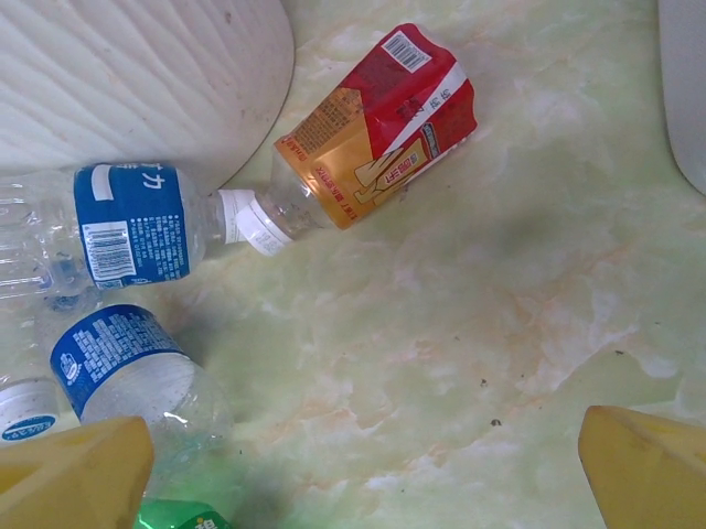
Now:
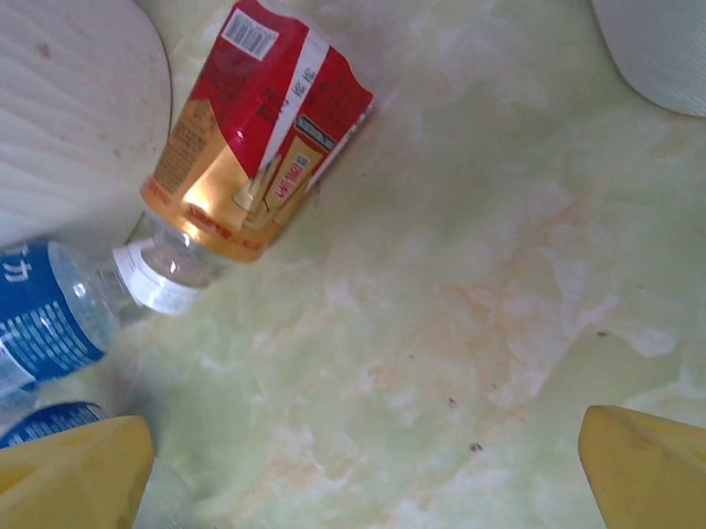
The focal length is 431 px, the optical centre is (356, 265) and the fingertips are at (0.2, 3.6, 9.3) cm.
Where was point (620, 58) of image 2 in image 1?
[677, 150]
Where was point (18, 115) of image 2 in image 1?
[194, 59]
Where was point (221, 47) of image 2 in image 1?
[378, 55]
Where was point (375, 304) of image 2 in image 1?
[435, 290]
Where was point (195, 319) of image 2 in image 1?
[265, 269]
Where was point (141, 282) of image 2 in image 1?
[249, 220]
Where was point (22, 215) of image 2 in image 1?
[159, 138]
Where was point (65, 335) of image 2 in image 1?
[174, 245]
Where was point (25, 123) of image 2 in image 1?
[196, 67]
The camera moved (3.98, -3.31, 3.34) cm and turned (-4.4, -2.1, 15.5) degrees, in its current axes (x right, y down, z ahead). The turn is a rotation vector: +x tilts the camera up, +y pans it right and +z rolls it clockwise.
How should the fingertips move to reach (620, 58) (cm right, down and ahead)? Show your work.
In image 1: (677, 150)
Lens distortion: small
Without the rotation = (677, 150) rotated by (4.4, 2.1, -15.5) degrees = (663, 21)
Parallax in x = 663 − 620 = 43 px
Pixels from centre = 663 − 356 = 307 px
Depth = (focal length × move right − pixels from centre × move ahead) / parallax = (431 × 3.98 − 307 × 3.34) / 43 = (1715.38 − 1025.38) / 43 = 690 / 43 = 16.0 cm
Right of the camera ≈ 10.0 cm
Down from the camera ≈ -7.8 cm
Offset = (right, down, depth) − fingertips = (10.0, -7.8, 16.0) − (0.2, 3.6, 9.3) = (9.8, -11.4, 6.7) cm
Between the fingers? no
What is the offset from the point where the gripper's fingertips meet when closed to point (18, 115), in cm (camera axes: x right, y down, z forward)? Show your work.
In image 1: (194, 59)
Lens distortion: small
Without the rotation = (194, 59) rotated by (4.4, 2.1, -15.5) degrees = (152, 71)
Parallax in x = 152 − 18 = 134 px
Pixels from centre = 152 − 356 = -204 px
Depth = (focal length × move right − pixels from centre × move ahead) / parallax = (431 × 3.98 − (-204) × 3.34) / 134 = (1715.38 − (-681.36)) / 134 = 2396.74 / 134 = 17.9 cm
Right of the camera ≈ -14.2 cm
Down from the camera ≈ -6.3 cm
Offset = (right, down, depth) − fingertips = (-14.2, -6.3, 17.9) − (0.2, 3.6, 9.3) = (-14.4, -9.9, 8.6) cm
Between the fingers? no
